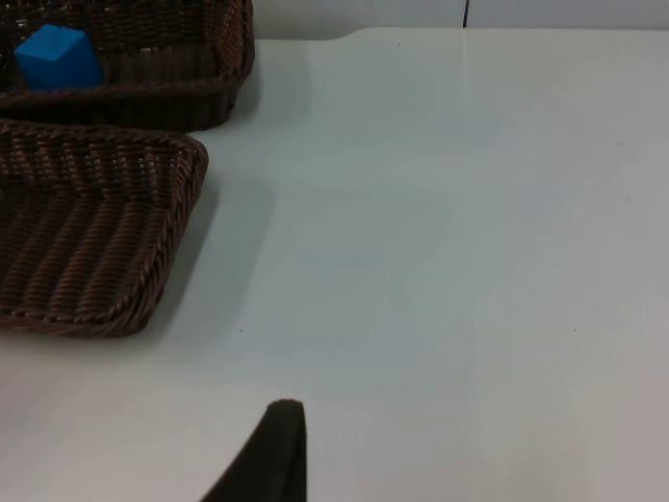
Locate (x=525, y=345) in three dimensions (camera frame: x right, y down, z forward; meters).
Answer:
(0.136, 0.054, 0.452)

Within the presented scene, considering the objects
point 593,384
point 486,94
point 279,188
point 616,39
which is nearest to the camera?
point 593,384

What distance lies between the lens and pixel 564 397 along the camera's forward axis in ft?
1.394

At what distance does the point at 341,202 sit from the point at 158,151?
0.157 m

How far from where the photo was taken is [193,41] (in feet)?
2.277

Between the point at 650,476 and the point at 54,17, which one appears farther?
the point at 54,17

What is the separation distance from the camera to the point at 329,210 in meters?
0.547

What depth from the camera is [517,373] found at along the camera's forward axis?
0.438 m

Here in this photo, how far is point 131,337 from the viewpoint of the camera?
470 millimetres

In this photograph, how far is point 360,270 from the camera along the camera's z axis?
0.503 metres

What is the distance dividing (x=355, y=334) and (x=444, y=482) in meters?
0.122

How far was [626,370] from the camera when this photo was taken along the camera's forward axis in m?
0.437

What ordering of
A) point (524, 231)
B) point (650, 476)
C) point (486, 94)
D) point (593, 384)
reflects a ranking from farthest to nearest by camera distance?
point (486, 94), point (524, 231), point (593, 384), point (650, 476)

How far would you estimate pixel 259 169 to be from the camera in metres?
0.584

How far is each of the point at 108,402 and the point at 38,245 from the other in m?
0.159

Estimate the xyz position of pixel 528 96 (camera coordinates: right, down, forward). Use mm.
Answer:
(195, -172, 640)

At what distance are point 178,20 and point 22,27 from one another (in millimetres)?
162

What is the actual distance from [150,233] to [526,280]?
11.83 inches

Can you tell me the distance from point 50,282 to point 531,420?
1.189ft

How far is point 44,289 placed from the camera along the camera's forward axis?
0.486 metres

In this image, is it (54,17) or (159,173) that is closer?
(159,173)

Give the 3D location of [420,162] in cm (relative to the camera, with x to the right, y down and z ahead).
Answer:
(8.0, -9.7, 58.2)

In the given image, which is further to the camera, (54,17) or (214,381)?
(54,17)
